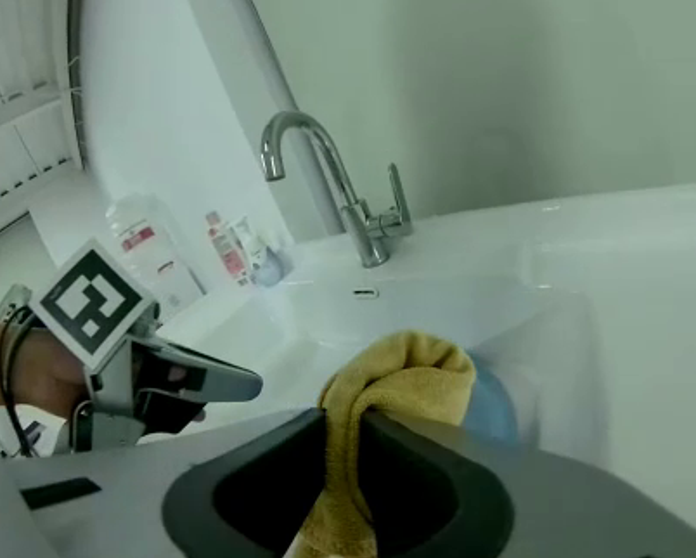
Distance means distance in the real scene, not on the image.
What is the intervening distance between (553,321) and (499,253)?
110mm

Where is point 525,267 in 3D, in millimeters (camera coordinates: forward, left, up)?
(276, -210, 14)

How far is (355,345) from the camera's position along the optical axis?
1.531 ft

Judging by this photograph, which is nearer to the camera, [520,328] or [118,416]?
[118,416]

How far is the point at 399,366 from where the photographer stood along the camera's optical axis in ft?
0.340

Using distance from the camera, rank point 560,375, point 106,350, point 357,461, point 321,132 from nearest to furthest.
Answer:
1. point 357,461
2. point 106,350
3. point 560,375
4. point 321,132

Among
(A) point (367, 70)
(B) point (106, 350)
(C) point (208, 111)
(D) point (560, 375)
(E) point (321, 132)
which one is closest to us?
(B) point (106, 350)

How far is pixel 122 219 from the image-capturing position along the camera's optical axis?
1191 millimetres

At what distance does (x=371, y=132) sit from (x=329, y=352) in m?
0.475

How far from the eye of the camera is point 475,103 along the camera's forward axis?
38.4 centimetres

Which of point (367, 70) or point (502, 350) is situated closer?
point (502, 350)

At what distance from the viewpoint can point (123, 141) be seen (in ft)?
3.773

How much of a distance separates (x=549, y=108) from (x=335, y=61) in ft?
1.426

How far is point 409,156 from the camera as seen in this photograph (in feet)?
1.680

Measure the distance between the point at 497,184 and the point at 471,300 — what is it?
267mm

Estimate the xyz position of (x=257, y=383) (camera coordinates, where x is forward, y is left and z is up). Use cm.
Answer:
(21.8, 8.2, -9.5)

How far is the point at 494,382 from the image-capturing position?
27.7cm

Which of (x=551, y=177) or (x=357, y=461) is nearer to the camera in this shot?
(x=357, y=461)

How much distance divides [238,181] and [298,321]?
414 mm

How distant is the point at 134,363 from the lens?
15.0cm

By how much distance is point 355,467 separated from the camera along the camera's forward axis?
0.313 feet

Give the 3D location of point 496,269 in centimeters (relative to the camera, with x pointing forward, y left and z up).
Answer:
(29.3, -17.9, 1.2)

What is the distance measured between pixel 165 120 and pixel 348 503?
1133 mm
